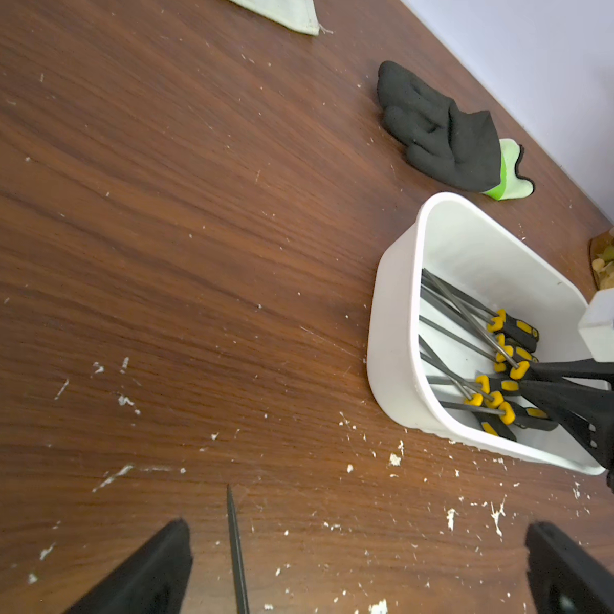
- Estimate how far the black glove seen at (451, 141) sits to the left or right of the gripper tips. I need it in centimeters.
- For the black glove seen at (451, 141): 10.3 centimeters right.
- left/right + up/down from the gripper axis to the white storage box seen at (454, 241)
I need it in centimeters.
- The sideways and vertical offset from the gripper's axis to the white storage box seen at (454, 241) is 8.4 centimeters right and 2.2 centimeters up.
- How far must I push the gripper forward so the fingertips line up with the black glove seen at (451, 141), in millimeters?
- 349 millimeters forward.
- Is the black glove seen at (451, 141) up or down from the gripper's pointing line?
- For pointing at the black glove seen at (451, 141), the required vertical shift in the gripper frame is up.
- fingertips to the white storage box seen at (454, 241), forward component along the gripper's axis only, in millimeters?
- About 227 millimeters along the axis.
